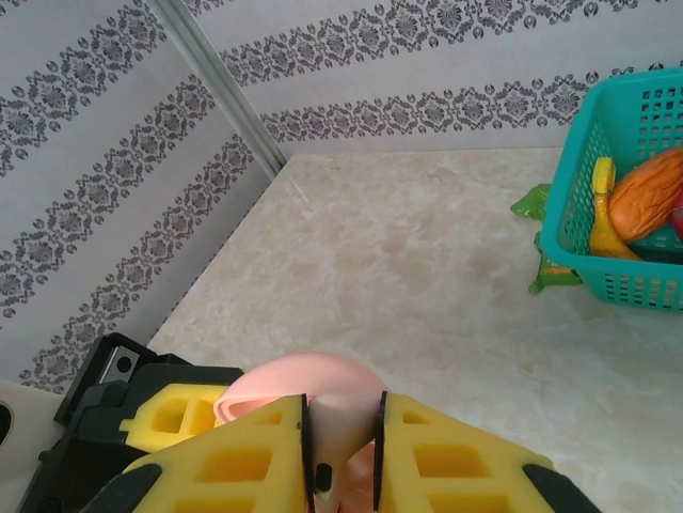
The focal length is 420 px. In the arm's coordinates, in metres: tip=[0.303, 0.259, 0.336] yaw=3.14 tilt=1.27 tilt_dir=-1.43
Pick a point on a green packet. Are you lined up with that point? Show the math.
Green packet: pixel (551, 273)
Where the gripper would land if lowered straight down: (344, 419)
Offset right in the picture ≈ 0.102 m
Offset up in the picture ≈ 0.261 m
Picture right, in the arm's axes = (cos(yaw), sin(yaw)) = (cos(3.14), sin(3.14)) = (-1.000, 0.002)
Picture up, in the arm's axes = (-sin(yaw), cos(yaw)) = (-0.002, -1.000)
Move = offset right × picture right + offset up × picture up = 0.102 × (-1.000, 0.002) + 0.261 × (-0.002, -1.000) = (-0.103, -0.261) m
Goal = tip + move = (0.303, 0.259) + (-0.103, -0.261) = (0.200, -0.002) m
Distance to move = √((-0.103)² + (-0.261)²) = 0.281 m
Lined up (within 0.02 m)? 0.281 ≥ 0.02, so no
